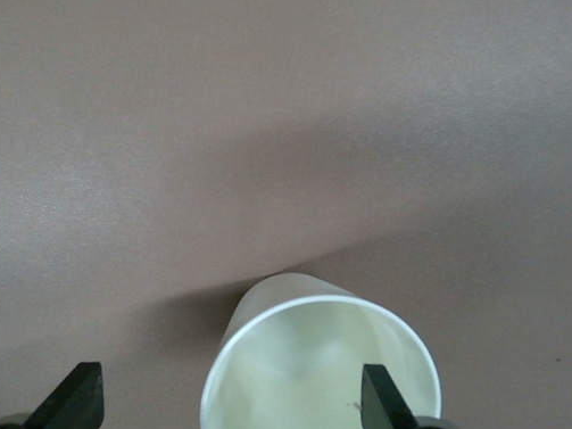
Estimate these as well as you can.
To land the fingertips on the cup, translate the gripper 20 mm to the right, 27 mm down and 39 mm forward.
